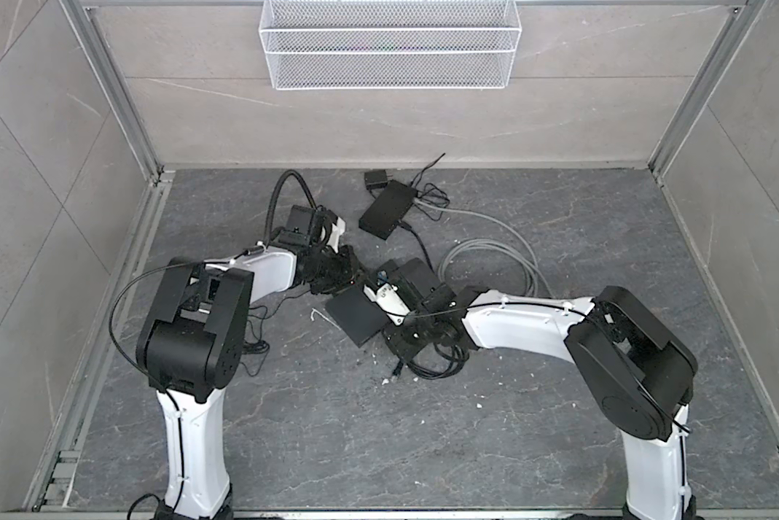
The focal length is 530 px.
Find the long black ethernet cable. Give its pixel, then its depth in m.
(401, 222), 1.124 m
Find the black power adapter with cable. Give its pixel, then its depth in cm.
(375, 179), 120.0 cm
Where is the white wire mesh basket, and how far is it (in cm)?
(303, 49), 95.9 cm
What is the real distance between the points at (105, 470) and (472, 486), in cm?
56.6
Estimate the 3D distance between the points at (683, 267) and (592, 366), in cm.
68.5
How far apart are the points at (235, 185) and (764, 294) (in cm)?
108.2
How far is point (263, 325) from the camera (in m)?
0.97
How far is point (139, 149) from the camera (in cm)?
121.0
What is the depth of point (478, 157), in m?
1.26
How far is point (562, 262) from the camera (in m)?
1.07
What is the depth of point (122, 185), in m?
1.18
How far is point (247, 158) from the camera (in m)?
1.26
